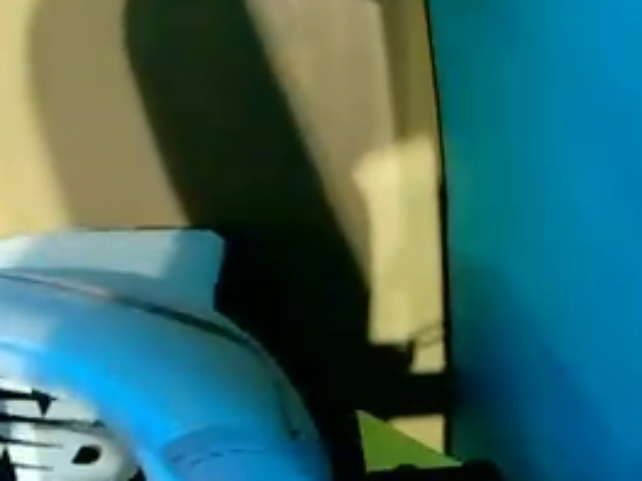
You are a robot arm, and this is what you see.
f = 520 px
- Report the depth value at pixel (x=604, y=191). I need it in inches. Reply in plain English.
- About 3.1 inches.
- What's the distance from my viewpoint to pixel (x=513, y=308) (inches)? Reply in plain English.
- About 4.7 inches from the camera.
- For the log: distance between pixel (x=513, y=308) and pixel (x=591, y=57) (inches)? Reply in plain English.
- I'd say 2.5 inches.
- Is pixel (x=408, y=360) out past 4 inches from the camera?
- yes
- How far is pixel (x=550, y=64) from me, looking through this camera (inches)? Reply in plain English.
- Close to 3.6 inches.
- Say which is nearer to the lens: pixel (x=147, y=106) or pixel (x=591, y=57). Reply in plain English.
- That would be pixel (x=591, y=57).
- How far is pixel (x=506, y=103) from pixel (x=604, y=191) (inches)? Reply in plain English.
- About 1.7 inches apart.
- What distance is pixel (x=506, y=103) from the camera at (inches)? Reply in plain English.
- It's about 4.5 inches away.
